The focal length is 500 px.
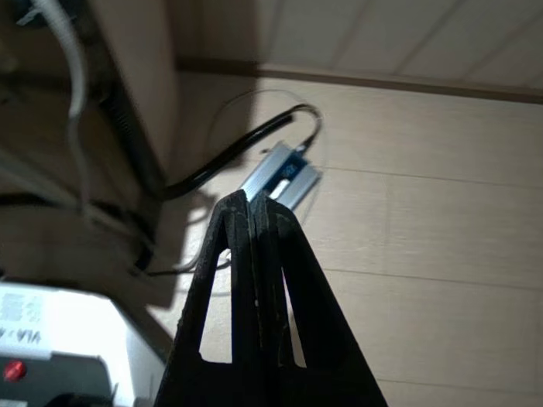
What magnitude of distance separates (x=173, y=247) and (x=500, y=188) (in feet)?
2.211

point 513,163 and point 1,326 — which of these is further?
point 513,163

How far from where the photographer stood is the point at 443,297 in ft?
3.358

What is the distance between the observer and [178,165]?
1.008 meters

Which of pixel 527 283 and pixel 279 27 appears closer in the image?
pixel 279 27

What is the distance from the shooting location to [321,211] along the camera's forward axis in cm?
103.0

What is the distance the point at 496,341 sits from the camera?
1018 mm

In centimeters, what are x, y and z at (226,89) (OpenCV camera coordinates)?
(-9.9, -23.8, 104.6)

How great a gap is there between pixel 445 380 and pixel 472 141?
1.595 ft

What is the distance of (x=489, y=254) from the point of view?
1.048 meters

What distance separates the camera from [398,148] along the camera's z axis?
1.072 m

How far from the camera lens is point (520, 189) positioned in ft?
3.535

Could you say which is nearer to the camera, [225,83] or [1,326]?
[1,326]

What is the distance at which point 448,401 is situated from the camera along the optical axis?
38.99 inches

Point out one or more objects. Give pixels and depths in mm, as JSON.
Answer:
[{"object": "small box", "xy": [282, 175], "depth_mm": 998}]

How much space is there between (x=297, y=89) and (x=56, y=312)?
0.670 meters

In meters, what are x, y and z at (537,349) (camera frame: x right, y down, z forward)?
(0.514, 0.286, 1.022)

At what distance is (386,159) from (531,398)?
544 millimetres
